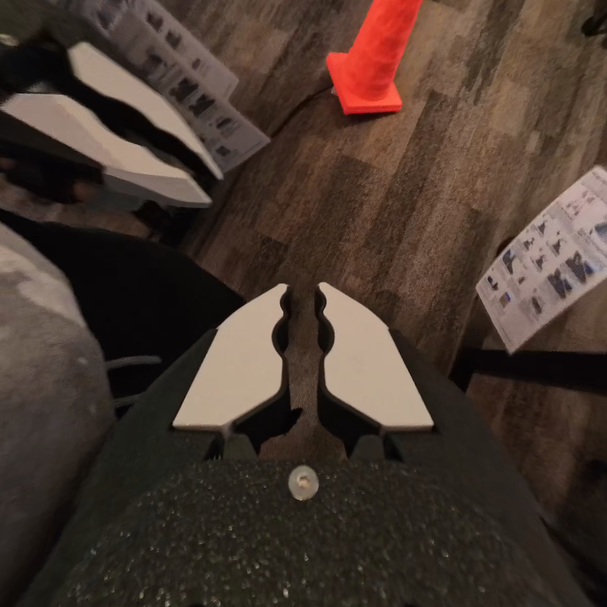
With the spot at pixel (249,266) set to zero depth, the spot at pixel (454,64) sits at 6.6 inches.
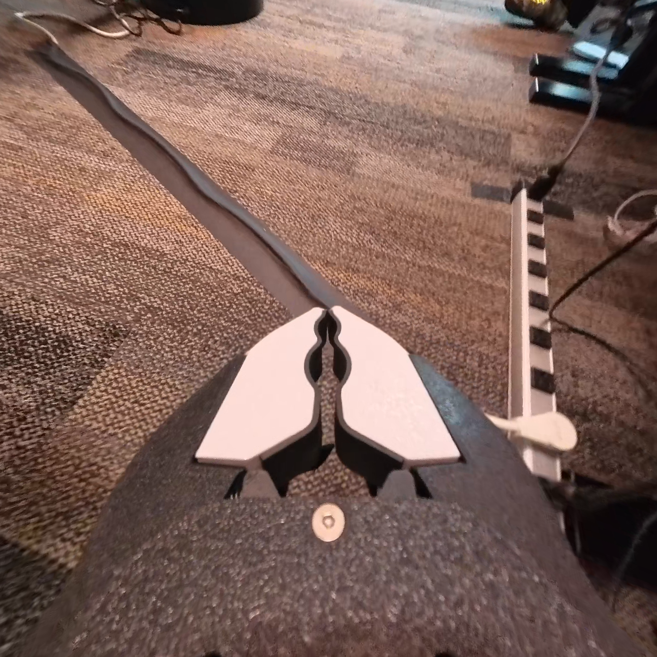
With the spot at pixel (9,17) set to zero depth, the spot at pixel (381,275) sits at -12.5 inches.
